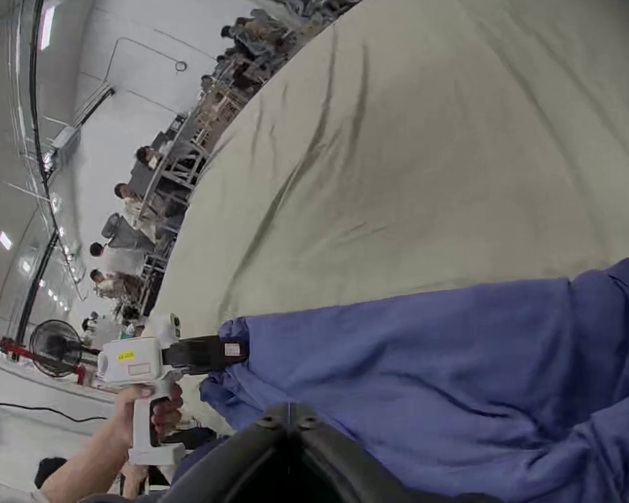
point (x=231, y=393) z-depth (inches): 13.1
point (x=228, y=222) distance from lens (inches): 26.3
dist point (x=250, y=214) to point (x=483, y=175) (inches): 17.9
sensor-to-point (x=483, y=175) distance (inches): 8.3
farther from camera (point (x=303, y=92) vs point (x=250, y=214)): point (x=303, y=92)
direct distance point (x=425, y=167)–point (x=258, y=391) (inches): 12.5
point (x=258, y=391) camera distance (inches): 11.5
